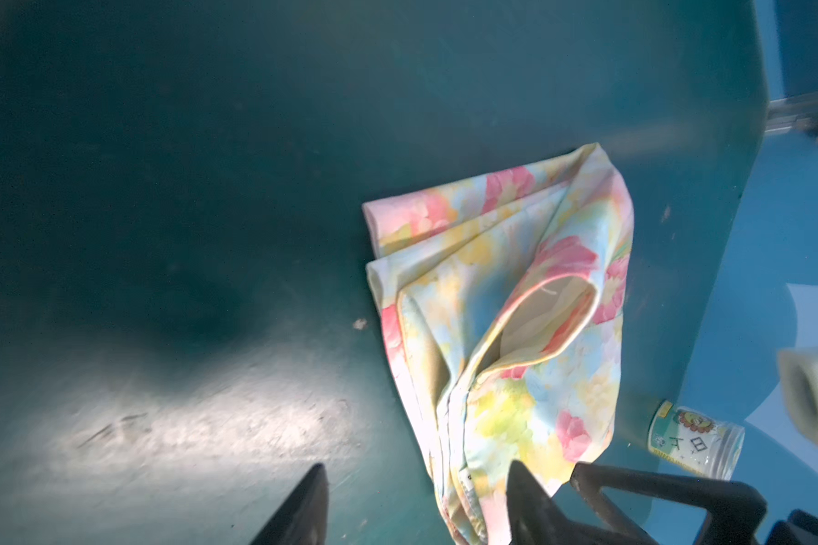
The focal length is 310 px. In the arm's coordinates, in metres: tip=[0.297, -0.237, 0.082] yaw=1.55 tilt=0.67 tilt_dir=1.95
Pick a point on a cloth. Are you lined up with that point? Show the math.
Cloth: pixel (495, 272)
Spot straight below the gripper: (338, 368)
Error right in the image ~ 0.088 m
Error up in the image ~ 0.035 m
Image right, in the arm's axes = (cos(yaw), sin(yaw)) = (cos(1.55), sin(1.55)) = (0.021, 1.000)
Image up, in the arm's axes = (-sin(yaw), cos(yaw)) = (-1.000, 0.021)
Move = error right * image right + error up * image up = 0.088 * (0.021, 1.000) + 0.035 * (-1.000, 0.021) = (-0.033, 0.089) m
New position = tip + move = (0.297, -0.237) + (-0.033, 0.089) = (0.264, -0.148) m
Length of the move = sqrt((-0.033)**2 + 0.089**2) = 0.095 m
Lined up (within 0.02 m)? 0.095 >= 0.02, so no
